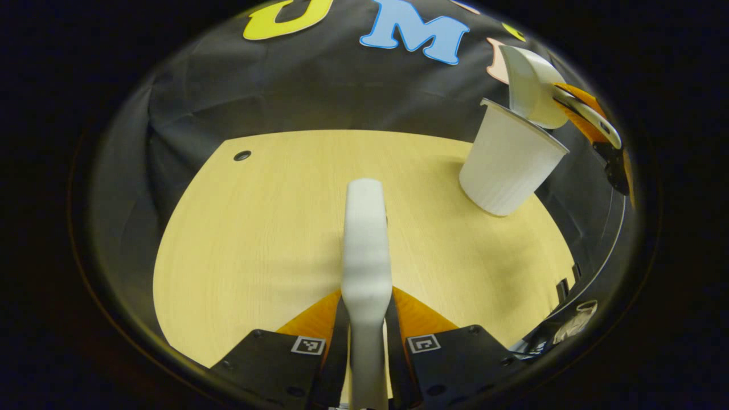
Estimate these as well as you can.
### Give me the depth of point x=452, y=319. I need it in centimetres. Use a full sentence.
The estimated depth of point x=452, y=319 from the camera is 20.1 cm.

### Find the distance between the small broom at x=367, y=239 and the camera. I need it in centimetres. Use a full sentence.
The distance between the lens and the small broom at x=367, y=239 is 13.0 cm.

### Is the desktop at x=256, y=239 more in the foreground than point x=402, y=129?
Yes.

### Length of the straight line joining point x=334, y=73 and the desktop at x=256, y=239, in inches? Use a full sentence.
The estimated distance from the desktop at x=256, y=239 to point x=334, y=73 is 22.4 in.

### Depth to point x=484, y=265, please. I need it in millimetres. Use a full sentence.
Point x=484, y=265 appears at a camera distance of 270 mm.

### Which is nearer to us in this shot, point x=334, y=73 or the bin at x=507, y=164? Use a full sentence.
Comparing point x=334, y=73 with the bin at x=507, y=164, the nearer to the camera is the bin at x=507, y=164.

